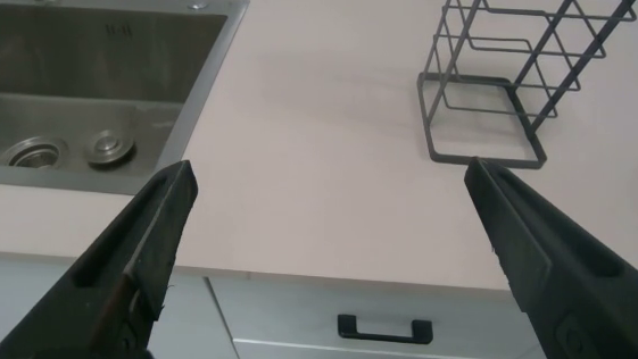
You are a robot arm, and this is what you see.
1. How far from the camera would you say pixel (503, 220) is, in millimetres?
Close to 110 millimetres.
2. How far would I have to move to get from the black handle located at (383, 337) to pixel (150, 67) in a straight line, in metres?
The distance is about 0.551 metres.
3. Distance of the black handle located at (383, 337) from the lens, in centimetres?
40.3 centimetres from the camera.
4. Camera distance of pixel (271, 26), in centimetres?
About 56.4 centimetres.
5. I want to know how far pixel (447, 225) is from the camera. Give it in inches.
Pixel (447, 225) sits about 13.6 inches away.
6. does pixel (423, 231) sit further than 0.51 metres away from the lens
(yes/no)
no
